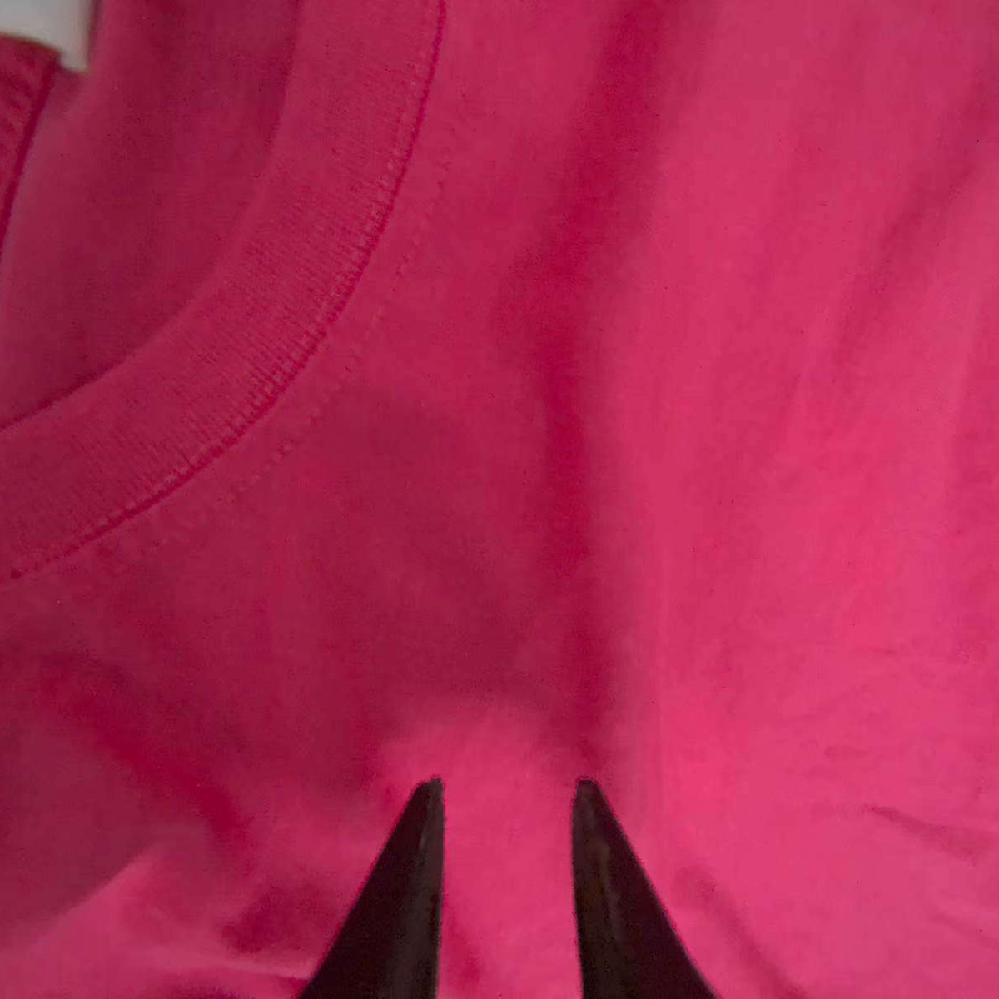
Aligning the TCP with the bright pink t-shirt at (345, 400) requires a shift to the left.
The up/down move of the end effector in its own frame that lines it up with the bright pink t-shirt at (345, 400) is 0.058 meters up.
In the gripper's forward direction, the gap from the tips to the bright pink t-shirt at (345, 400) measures 0.032 meters.
